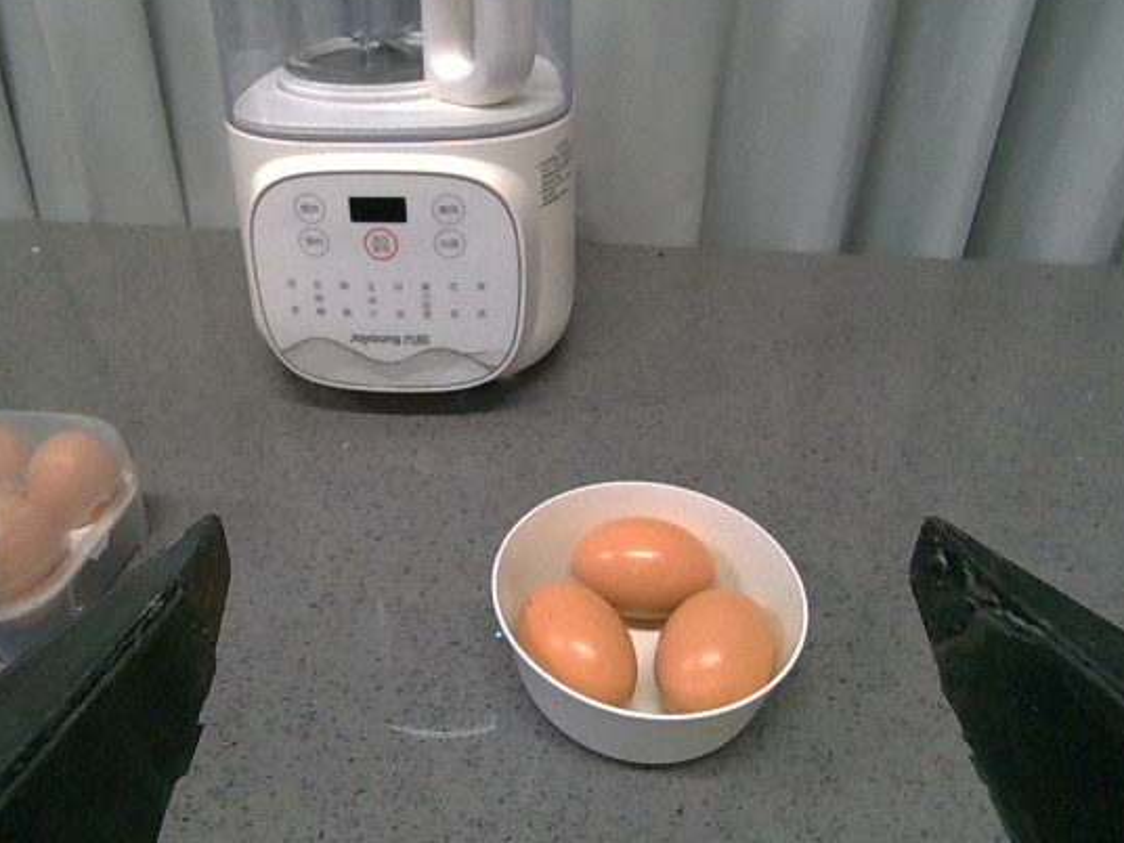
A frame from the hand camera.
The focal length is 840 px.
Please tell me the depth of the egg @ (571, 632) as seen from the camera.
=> roughly 30.9 centimeters
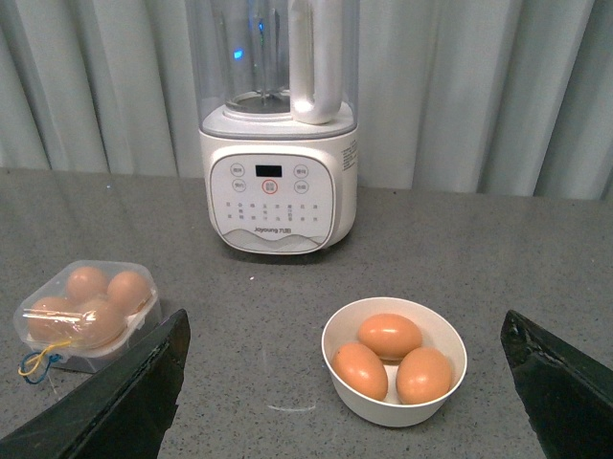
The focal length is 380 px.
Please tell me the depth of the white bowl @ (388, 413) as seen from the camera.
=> roughly 28.4 centimeters
